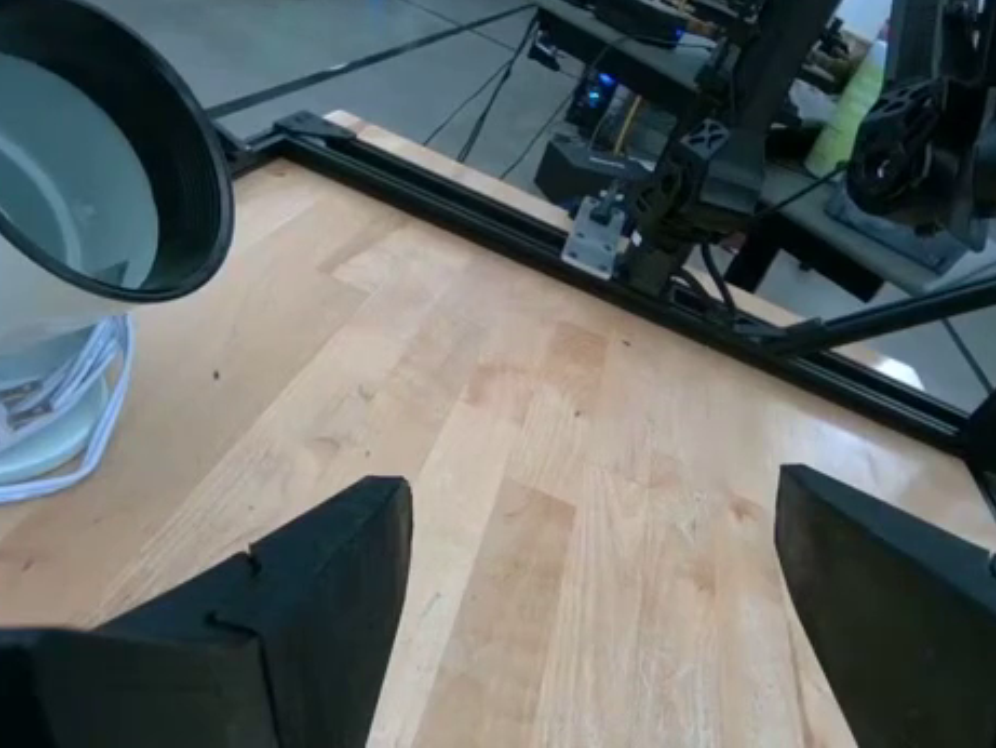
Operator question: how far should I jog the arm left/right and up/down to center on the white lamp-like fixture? left by 22.4 cm / up by 2.5 cm
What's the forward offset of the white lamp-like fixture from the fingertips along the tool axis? 21.0 cm
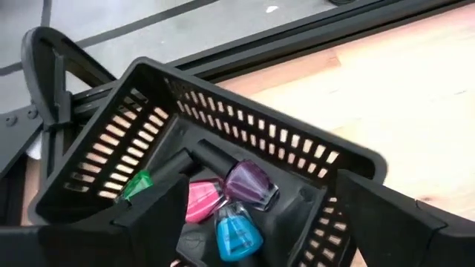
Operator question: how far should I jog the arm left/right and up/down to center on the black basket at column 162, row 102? left by 6.7 cm / up by 1.8 cm
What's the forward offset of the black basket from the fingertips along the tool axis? 7.8 cm
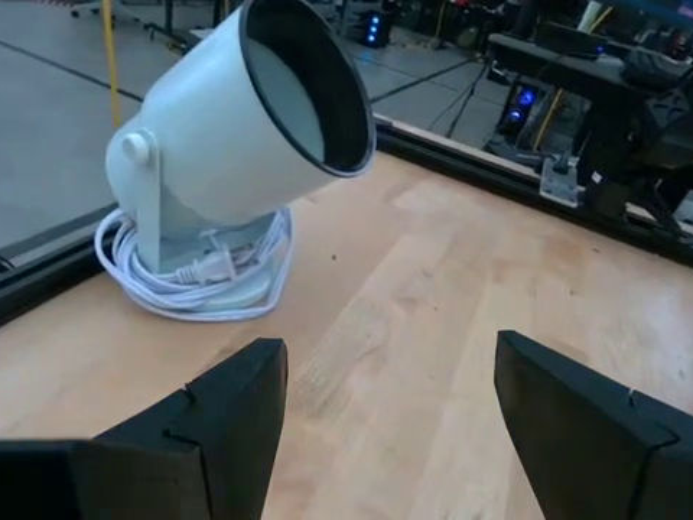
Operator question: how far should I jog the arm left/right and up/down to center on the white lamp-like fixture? left by 5.7 cm / up by 4.0 cm
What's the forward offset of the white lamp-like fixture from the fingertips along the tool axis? 13.8 cm
